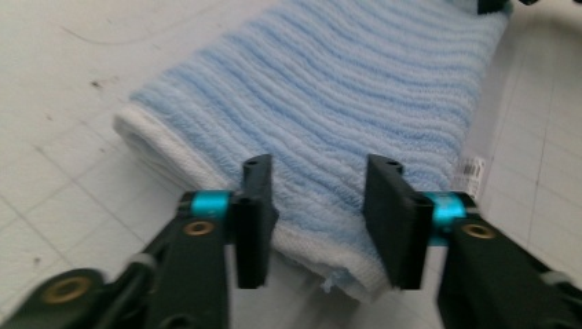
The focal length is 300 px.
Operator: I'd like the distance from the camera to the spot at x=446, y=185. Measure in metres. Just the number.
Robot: 0.116
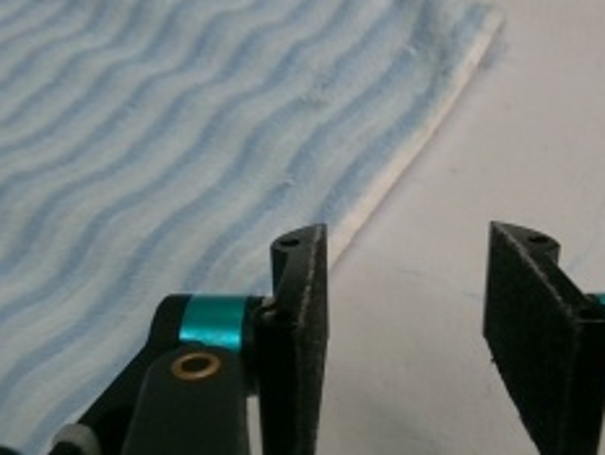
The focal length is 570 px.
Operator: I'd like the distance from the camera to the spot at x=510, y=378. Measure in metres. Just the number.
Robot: 0.089
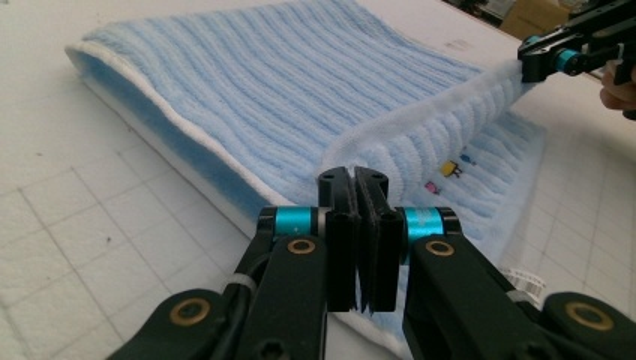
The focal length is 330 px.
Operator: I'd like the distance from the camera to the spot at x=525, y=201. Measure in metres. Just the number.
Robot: 0.216
